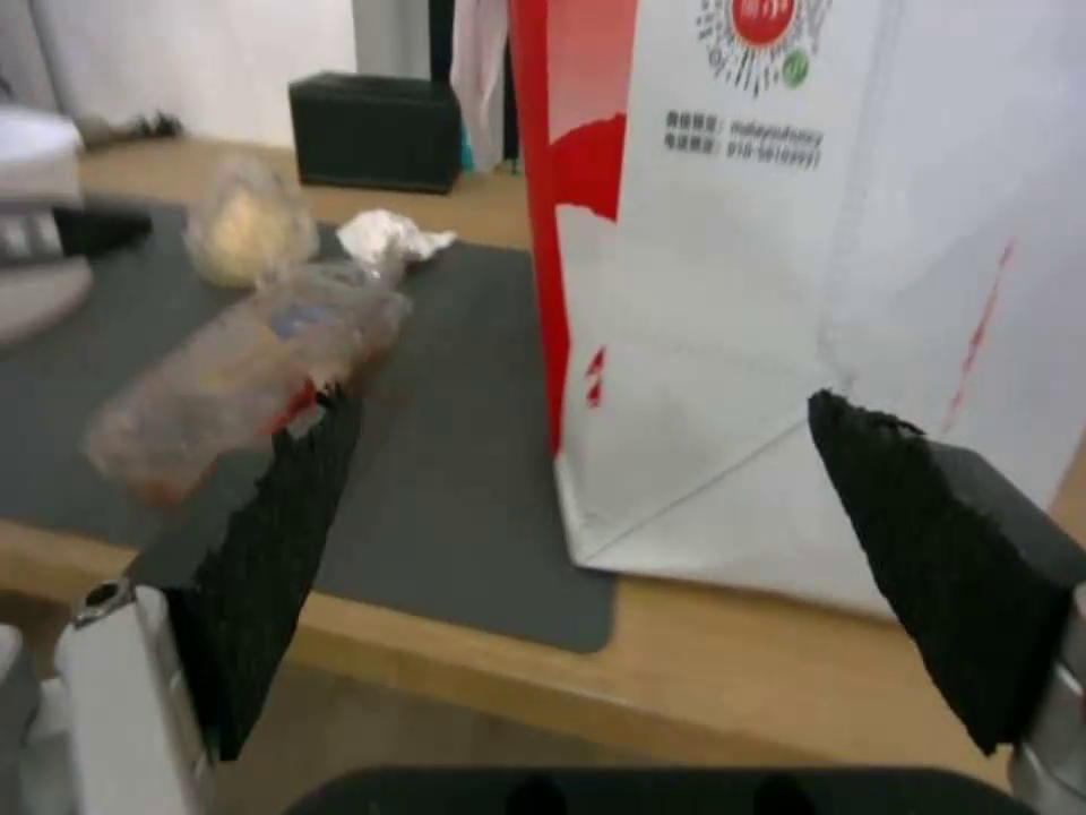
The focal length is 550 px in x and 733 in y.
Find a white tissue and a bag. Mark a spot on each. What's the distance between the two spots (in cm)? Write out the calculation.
White tissue: pixel (382, 239), depth ≈ 51.2 cm
Bag: pixel (793, 199), depth ≈ 20.1 cm
Offset in the image plane ≈ 25.0 cm
Depth offset = 51.2 - 20.1 = 31.1 cm
Straight-line distance = sqrt(offset in the image plane^2 + depth offset^2) = sqrt(25.0^2 + 31.1^2) = 39.9 cm
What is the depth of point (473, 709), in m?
0.26
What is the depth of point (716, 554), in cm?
26.4
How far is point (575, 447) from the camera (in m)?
0.27
